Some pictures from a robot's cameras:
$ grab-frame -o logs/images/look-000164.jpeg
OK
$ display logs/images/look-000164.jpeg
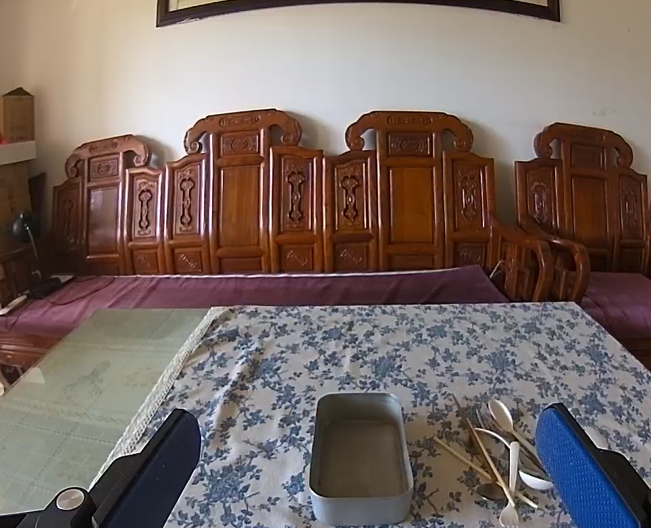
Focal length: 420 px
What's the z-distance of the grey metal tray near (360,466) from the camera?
1.7 ft.
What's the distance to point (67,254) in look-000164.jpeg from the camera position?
6.0 ft.
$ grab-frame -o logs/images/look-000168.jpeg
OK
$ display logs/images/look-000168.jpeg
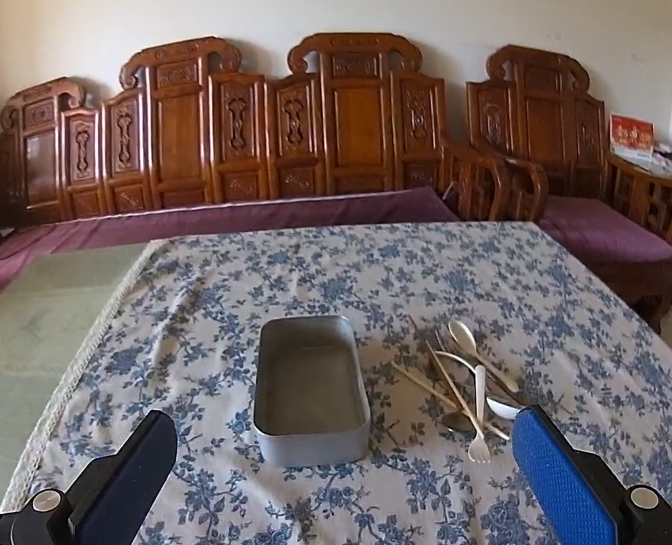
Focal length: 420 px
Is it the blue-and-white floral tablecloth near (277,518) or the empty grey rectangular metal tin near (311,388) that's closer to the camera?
The blue-and-white floral tablecloth.
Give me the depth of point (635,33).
4.6 ft.
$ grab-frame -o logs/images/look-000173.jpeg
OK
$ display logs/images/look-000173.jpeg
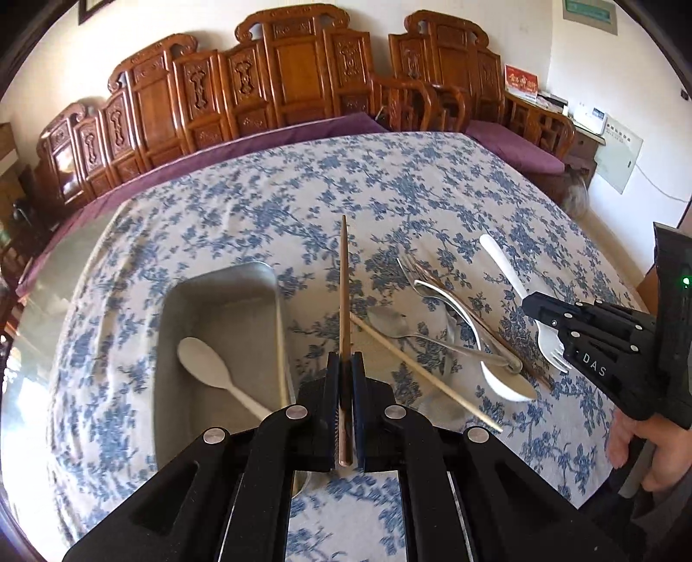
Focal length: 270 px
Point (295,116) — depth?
3.3 ft.
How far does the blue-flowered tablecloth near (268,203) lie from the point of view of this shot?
1.3 ft.
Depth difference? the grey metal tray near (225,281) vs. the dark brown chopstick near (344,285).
0.3 ft.
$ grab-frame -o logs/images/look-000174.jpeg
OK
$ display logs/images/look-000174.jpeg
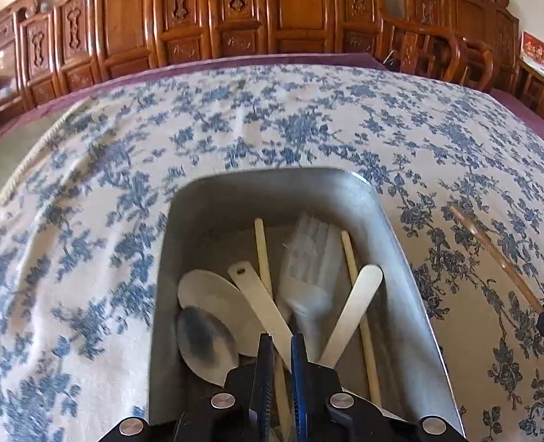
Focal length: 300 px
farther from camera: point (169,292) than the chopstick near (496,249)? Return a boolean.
False
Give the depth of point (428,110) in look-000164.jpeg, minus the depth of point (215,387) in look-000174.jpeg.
4.9 ft.
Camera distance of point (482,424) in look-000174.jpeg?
0.4 ft.
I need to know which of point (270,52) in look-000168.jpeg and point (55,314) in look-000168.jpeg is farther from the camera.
Point (270,52) in look-000168.jpeg.
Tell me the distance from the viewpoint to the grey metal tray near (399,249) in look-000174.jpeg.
0.5 ft.
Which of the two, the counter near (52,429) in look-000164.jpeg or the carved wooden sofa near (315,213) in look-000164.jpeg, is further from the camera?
The carved wooden sofa.
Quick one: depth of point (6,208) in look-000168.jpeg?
5.0 ft.
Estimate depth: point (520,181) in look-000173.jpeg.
1.5 ft.
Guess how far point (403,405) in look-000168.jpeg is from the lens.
1.6 ft.
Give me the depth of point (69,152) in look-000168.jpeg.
5.0 ft.
